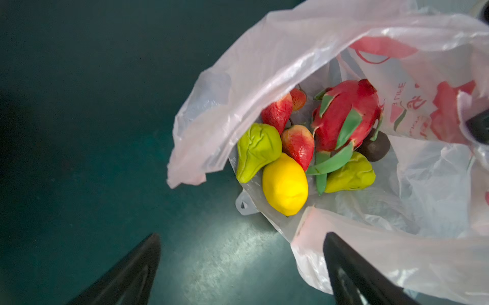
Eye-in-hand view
For the red strawberry at [298, 140], is its width over 10 centimetres? -> No.
What's the distance to the red strawberry at [298, 140] from the camera position? -> 26.2 centimetres.
